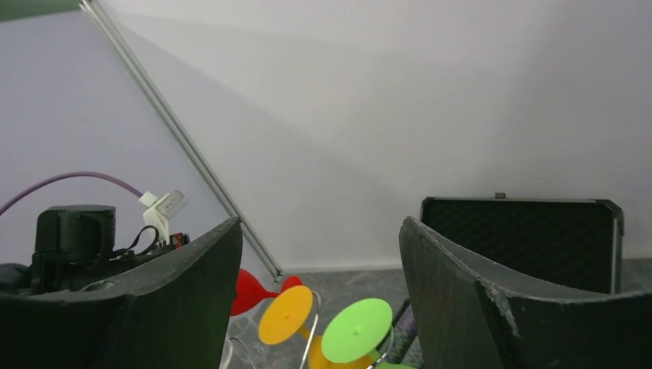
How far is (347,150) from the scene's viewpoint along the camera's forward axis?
77.2 centimetres

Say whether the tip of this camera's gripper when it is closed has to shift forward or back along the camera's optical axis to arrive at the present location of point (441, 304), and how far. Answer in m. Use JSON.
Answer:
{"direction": "back", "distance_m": 0.052}

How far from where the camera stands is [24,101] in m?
0.708

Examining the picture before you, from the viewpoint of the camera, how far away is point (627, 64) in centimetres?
47.8

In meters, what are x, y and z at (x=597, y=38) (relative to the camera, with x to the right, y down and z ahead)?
(0.395, -0.213, 0.478)

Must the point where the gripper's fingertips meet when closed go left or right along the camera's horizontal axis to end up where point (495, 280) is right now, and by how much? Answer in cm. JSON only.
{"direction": "right", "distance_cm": 4.2}

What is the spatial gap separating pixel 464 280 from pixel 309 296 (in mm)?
311

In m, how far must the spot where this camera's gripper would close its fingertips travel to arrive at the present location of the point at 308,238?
0.866

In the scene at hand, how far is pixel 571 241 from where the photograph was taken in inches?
20.43

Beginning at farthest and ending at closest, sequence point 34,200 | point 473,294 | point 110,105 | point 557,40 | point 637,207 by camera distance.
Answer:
point 110,105 → point 34,200 → point 637,207 → point 557,40 → point 473,294

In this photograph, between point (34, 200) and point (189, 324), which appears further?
point (34, 200)

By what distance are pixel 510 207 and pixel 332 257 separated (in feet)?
1.771

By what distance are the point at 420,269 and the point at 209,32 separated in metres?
0.803

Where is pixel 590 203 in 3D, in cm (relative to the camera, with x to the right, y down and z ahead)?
(40.9, 2.7, 50.5)

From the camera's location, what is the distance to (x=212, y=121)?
90.9cm

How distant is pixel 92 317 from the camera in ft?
0.175

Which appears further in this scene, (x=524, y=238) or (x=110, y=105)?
(x=110, y=105)

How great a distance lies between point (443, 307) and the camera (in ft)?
0.318

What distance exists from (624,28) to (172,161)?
99.2 cm

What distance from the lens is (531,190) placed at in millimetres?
635

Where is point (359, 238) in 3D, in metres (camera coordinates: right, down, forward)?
(0.096, 0.145, 0.911)

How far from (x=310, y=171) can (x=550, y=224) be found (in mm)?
523

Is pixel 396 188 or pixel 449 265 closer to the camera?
pixel 449 265

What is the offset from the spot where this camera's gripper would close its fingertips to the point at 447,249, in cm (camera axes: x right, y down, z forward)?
(3.9, 0.3, -4.7)

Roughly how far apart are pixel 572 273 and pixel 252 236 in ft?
2.825

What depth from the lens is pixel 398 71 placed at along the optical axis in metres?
0.626

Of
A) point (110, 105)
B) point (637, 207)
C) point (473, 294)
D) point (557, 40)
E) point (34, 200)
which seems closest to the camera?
point (473, 294)
